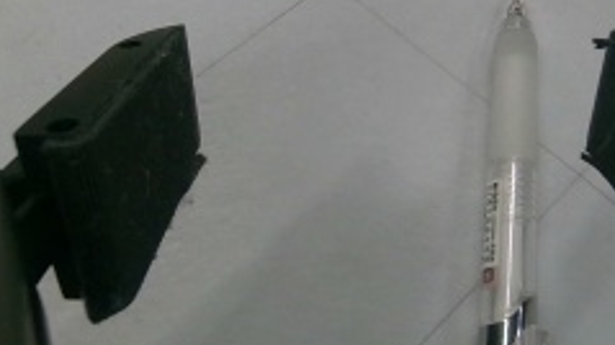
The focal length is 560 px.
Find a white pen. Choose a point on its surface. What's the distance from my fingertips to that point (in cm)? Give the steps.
Where the fingertips would meet: pixel (382, 91), depth ≈ 10.8 cm
White pen: pixel (515, 341), depth ≈ 12.0 cm
Ahead = object depth − fingertip depth = 12.0 − 10.8 = 1.2 cm
Right of the fingertips ≈ 2.9 cm
Down from the fingertips ≈ 5.3 cm
Total distance = √(ahead² + right² + down²) = √(1.2² + 2.9² + 5.3²) = 6.2 cm
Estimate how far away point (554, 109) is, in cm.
14.7
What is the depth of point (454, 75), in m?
0.15
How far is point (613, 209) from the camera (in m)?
0.13
